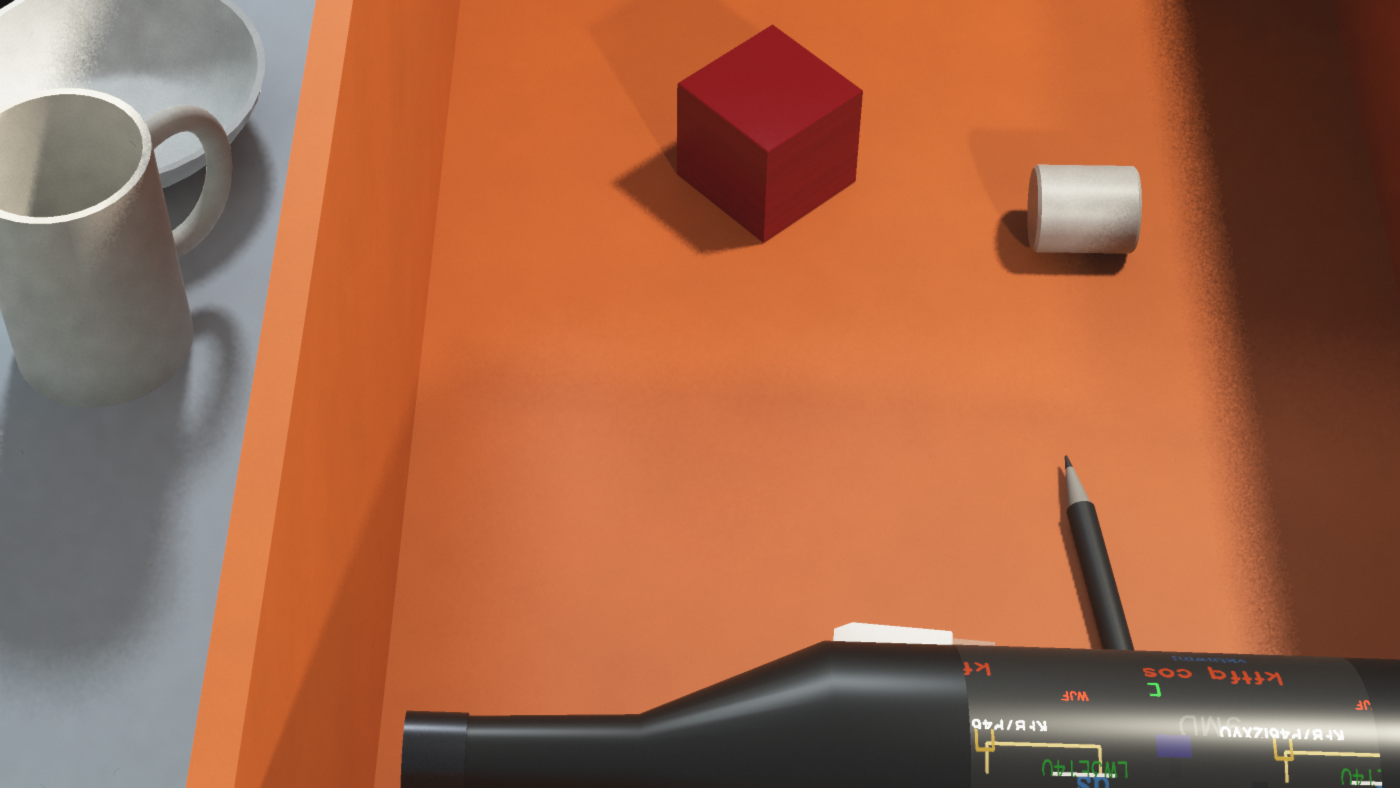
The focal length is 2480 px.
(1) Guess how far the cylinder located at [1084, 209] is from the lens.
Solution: around 95.2 cm
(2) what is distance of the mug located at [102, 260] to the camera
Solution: around 87.1 cm
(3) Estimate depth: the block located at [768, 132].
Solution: around 94.6 cm
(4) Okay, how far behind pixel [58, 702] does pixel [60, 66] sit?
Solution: around 18.8 cm
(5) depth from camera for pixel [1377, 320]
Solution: around 95.6 cm
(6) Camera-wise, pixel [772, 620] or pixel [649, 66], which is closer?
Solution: pixel [772, 620]
